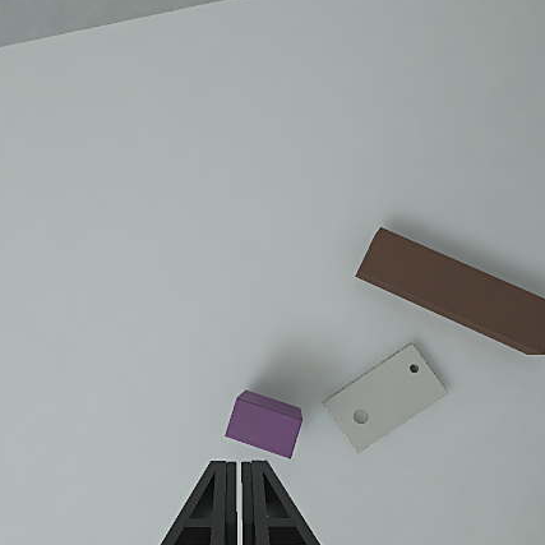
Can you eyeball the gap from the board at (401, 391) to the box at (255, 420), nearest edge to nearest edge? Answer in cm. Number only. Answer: 1.4
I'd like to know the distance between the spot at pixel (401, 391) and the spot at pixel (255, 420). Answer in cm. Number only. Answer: 10.0
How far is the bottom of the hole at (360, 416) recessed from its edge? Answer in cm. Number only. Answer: 0.4
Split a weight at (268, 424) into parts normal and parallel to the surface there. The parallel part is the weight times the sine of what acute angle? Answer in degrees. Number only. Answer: 0
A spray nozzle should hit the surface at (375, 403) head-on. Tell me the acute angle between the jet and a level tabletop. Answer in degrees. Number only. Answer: 90
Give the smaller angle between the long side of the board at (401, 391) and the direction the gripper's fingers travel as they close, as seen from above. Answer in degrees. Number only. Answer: 33
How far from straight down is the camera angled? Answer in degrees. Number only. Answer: 8
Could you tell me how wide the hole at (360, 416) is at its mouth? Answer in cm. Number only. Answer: 0.9
